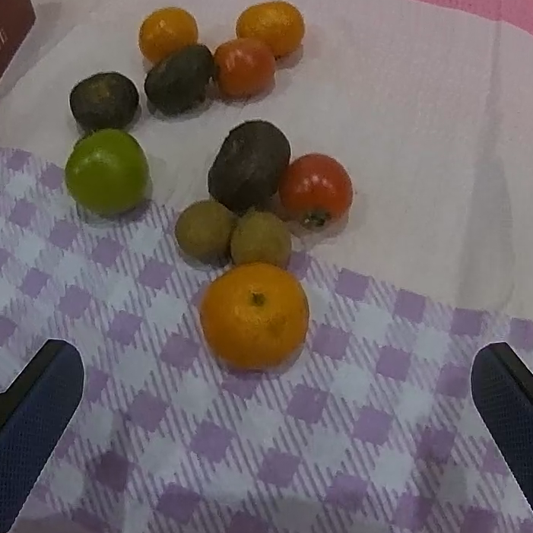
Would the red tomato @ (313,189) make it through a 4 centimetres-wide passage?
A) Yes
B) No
A
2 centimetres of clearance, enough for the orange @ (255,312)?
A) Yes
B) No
B
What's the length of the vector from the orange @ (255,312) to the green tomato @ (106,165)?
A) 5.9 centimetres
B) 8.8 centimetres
B
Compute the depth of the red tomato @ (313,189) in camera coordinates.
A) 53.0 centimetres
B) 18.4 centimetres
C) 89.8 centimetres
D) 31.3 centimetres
B
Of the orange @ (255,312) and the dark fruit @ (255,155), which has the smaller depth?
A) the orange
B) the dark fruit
A
